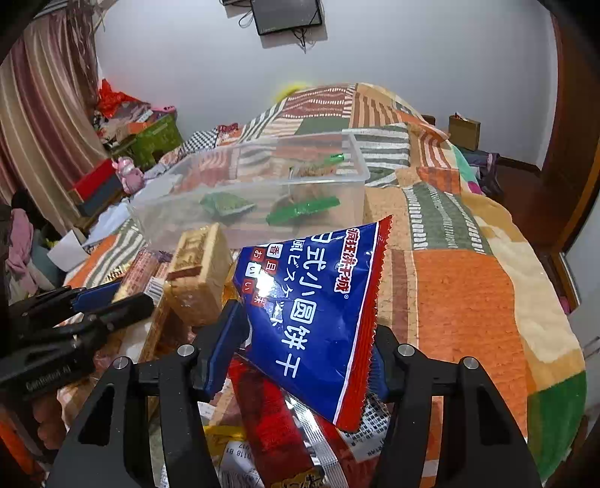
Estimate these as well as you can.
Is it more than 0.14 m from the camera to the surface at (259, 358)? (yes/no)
no
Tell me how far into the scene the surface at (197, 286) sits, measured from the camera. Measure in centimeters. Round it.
14 cm or so.
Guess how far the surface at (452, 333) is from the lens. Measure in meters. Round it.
It's about 0.13 m away.
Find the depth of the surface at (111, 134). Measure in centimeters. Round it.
The depth is 120 cm.
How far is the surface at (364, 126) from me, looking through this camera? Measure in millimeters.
Its depth is about 427 mm.
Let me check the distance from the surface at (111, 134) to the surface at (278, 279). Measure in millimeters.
Somewhere around 1981 mm.
